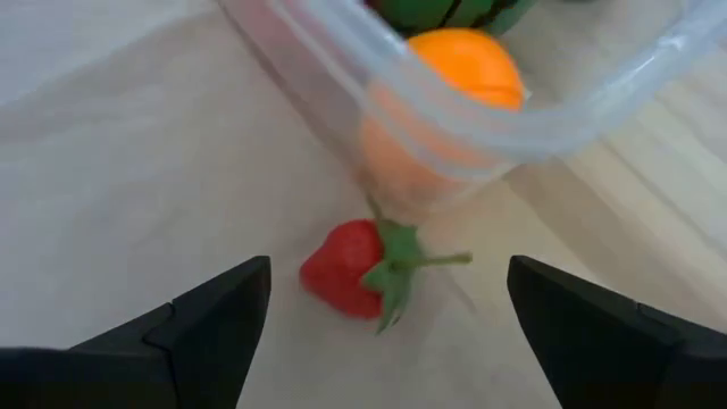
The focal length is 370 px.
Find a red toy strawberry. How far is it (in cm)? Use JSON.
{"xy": [357, 272], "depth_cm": 11.9}
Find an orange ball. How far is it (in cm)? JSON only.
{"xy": [462, 55], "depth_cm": 11.2}
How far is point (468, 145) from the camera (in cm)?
7.2
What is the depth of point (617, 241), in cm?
15.2
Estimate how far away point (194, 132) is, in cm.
15.5
